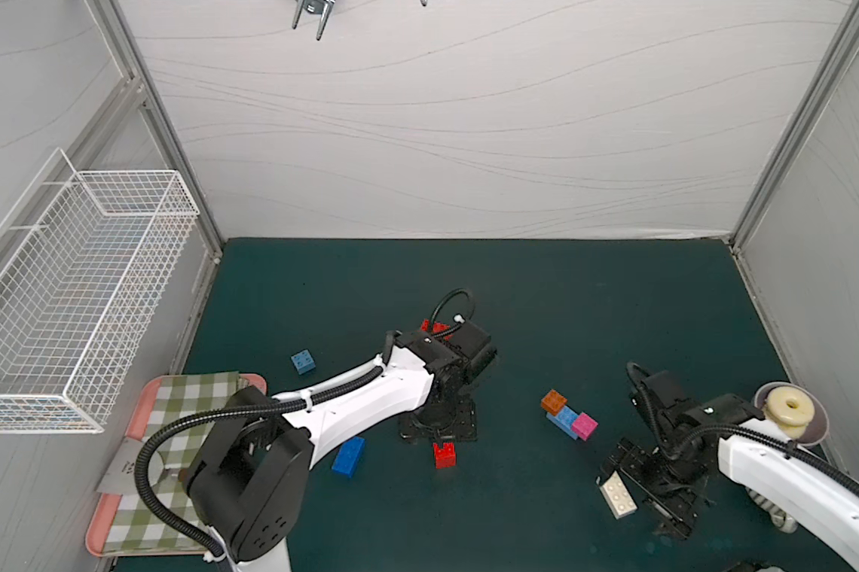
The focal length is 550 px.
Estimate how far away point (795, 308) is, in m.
1.177
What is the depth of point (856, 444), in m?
0.935
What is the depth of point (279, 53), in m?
0.934
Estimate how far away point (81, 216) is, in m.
0.779
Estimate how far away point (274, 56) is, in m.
0.939
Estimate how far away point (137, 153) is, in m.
0.976
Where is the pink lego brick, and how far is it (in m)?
(583, 425), 0.920 m
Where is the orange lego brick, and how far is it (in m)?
(552, 402), 0.943 m
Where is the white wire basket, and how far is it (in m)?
(27, 338), 0.678 m
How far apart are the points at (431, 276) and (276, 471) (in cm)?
72.3
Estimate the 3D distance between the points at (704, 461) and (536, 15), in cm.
71.0
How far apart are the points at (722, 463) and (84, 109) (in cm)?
99.9
